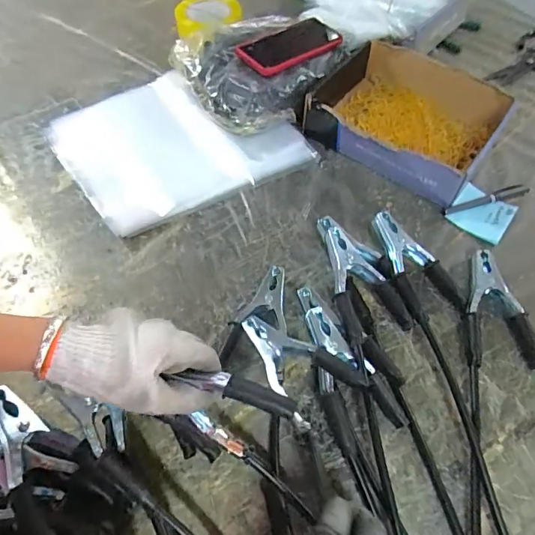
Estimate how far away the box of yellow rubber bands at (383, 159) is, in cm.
63.5
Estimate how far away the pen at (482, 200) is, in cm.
58.5
